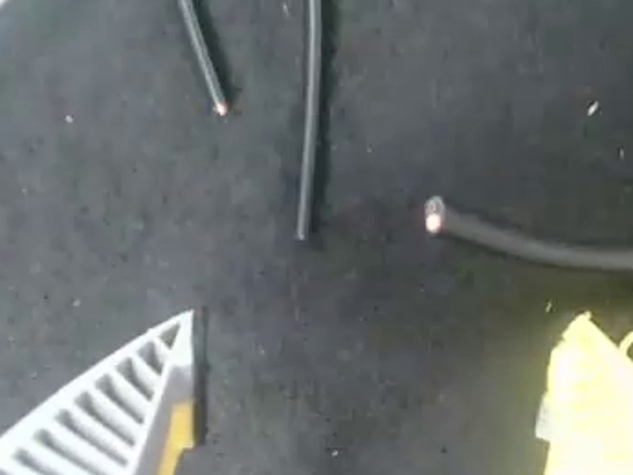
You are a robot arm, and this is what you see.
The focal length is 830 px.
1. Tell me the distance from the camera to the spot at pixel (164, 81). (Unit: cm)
15.6 centimeters
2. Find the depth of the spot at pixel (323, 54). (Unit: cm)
15.5 centimeters
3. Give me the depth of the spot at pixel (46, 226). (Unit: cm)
15.8 centimeters
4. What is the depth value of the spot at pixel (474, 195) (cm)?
15.3 centimeters
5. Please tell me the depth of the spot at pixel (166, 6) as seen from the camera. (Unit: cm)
15.6 centimeters
